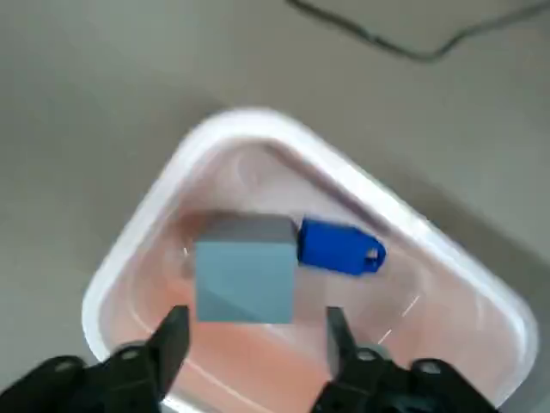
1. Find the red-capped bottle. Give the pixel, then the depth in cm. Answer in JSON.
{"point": null, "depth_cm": null}
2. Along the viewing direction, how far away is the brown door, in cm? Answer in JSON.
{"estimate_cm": null}
